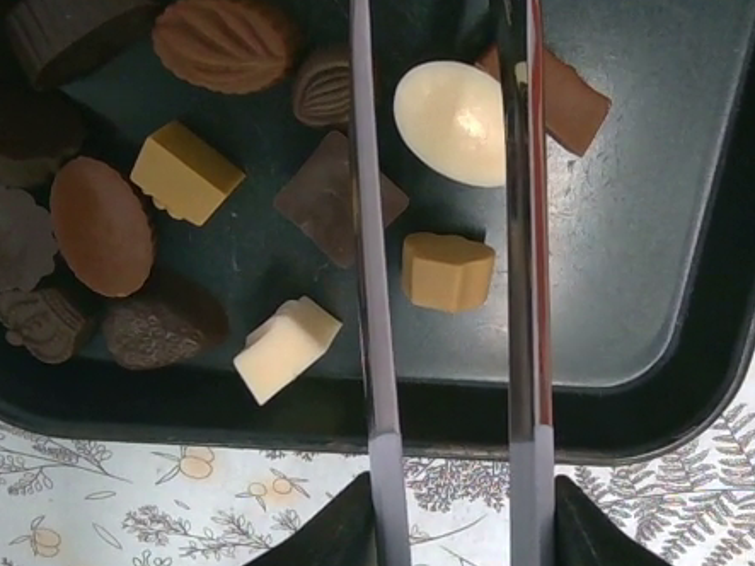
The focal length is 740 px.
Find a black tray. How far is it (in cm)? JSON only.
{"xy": [711, 51], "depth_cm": 20.0}
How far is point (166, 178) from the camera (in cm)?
18.7
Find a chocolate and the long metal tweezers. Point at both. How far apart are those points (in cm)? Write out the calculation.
Chocolate: at (225, 38), depth: about 17.7 cm
Long metal tweezers: at (370, 213), depth: about 14.2 cm
Difference across the image: about 6.6 cm
Depth difference = 17.7 - 14.2 = 3.5 cm
Total distance = sqrt(difference across the image^2 + depth difference^2) = sqrt(6.6^2 + 3.5^2) = 7.5 cm
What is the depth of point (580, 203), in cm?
21.9
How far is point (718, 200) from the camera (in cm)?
21.8
